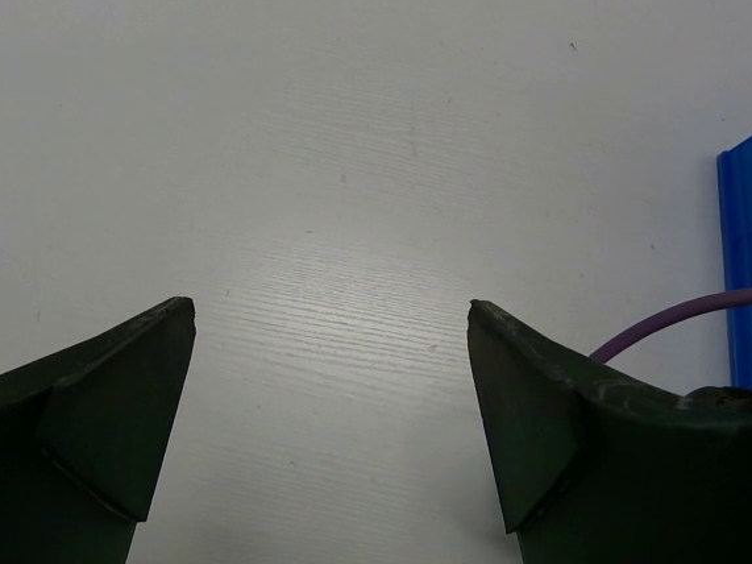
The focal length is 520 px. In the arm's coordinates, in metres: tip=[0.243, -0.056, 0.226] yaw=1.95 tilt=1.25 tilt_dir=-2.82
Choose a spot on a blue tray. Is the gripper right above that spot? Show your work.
Blue tray: at (747, 169)
Where the gripper would land: (293, 388)
Offset right in the picture ≈ 0.352 m
Offset up in the picture ≈ 0.170 m
Picture right, in the arm's axes = (cos(yaw), sin(yaw)) = (cos(1.95), sin(1.95)) = (-0.370, 0.929)
Picture up, in the arm's axes = (-sin(yaw), cos(yaw)) = (-0.929, -0.370)
Move = offset right × picture right + offset up × picture up = 0.352 × (-0.370, 0.929) + 0.170 × (-0.929, -0.370) = (-0.288, 0.264) m
Goal = tip + move = (0.243, -0.056) + (-0.288, 0.264) = (-0.045, 0.208) m
Length of the move = √((-0.288)² + 0.264²) = 0.391 m
Lined up (within 0.02 m)? 0.391 ≥ 0.02, so no
